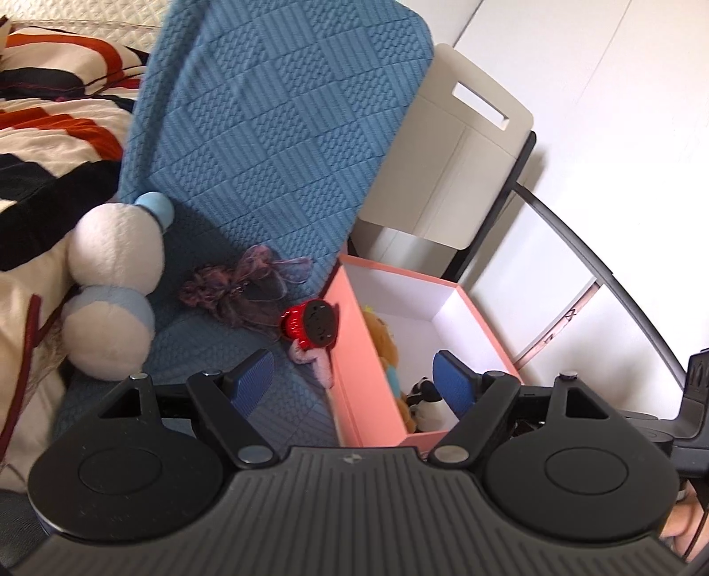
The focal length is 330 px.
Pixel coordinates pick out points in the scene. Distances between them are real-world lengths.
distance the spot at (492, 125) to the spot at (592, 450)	645 millimeters
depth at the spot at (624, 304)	483 millimeters
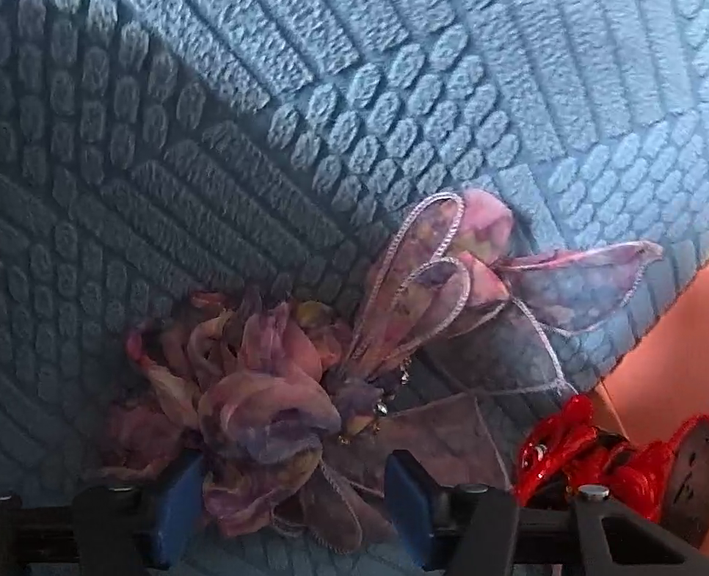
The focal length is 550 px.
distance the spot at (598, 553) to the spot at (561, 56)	123 millimeters
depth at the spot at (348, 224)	170 millimeters
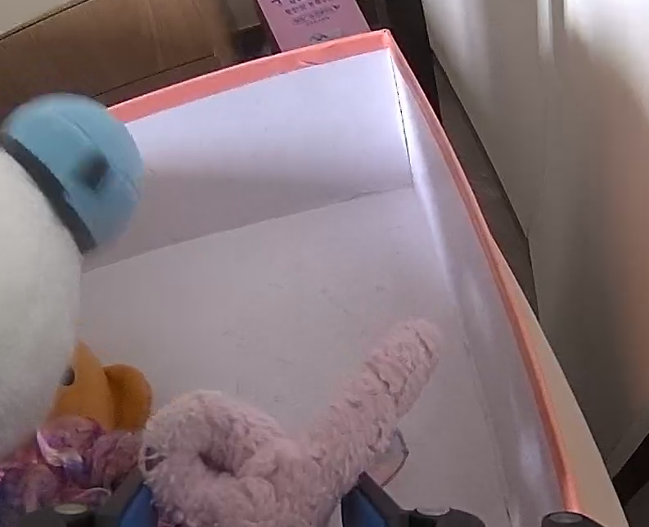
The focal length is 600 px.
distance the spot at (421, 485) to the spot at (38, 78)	729 millimeters
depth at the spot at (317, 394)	300 millimeters
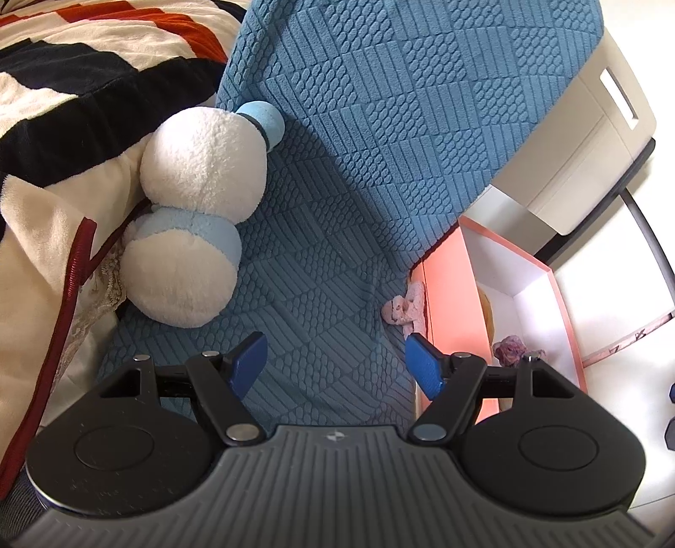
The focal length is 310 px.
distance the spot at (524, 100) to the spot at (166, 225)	399 millimeters
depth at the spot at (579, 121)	339 millimeters
